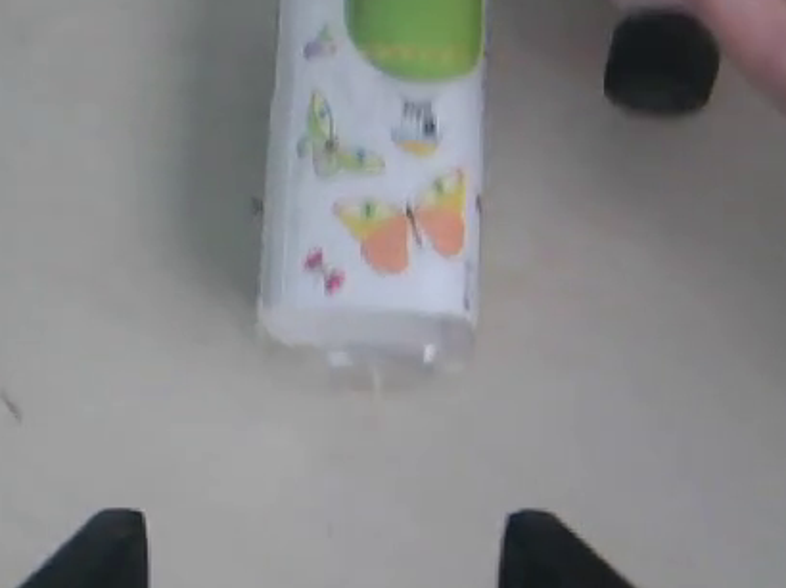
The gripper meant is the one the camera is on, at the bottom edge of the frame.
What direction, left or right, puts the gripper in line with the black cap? right
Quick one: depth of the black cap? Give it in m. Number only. 0.264
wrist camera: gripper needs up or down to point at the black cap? up
